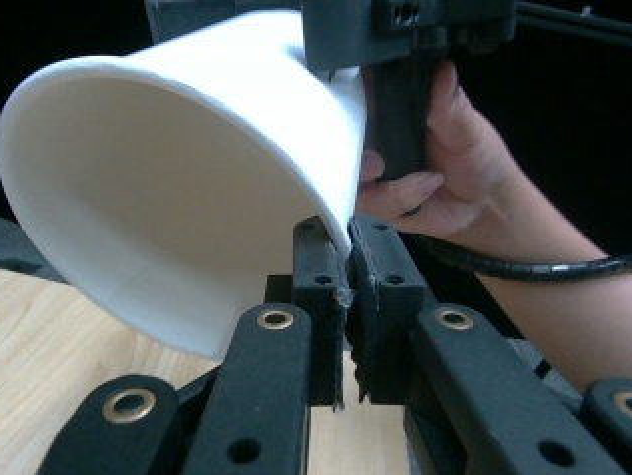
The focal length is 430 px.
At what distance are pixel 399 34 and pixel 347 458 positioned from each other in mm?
289

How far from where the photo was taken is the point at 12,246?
1.487 metres

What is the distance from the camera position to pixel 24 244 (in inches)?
59.45

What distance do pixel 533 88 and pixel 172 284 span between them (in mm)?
1056

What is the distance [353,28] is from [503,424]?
10.2 cm

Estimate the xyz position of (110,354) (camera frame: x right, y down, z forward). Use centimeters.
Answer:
(-17.5, 9.9, 36.0)

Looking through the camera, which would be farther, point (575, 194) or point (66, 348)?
point (575, 194)

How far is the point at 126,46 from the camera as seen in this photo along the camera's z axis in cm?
115.6

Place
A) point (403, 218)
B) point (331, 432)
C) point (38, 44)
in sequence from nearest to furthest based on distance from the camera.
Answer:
point (403, 218)
point (331, 432)
point (38, 44)

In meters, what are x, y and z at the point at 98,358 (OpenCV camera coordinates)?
(-0.181, 0.101, 0.352)

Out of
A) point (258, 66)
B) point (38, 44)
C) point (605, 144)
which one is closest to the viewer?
point (258, 66)

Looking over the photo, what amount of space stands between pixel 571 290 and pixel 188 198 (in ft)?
0.745

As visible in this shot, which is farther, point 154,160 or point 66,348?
point 66,348

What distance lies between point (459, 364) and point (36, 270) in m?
1.667

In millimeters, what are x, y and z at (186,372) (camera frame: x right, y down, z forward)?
(-109, 113, 359)

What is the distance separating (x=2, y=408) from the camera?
0.291 meters

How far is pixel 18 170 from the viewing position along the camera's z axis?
0.406ft

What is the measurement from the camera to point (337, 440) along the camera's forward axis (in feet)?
1.081

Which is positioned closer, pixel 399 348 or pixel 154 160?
pixel 399 348

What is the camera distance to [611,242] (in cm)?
112.6

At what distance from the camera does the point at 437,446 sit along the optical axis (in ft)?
0.230

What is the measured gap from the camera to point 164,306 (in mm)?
181

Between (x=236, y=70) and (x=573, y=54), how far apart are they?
1.089 metres
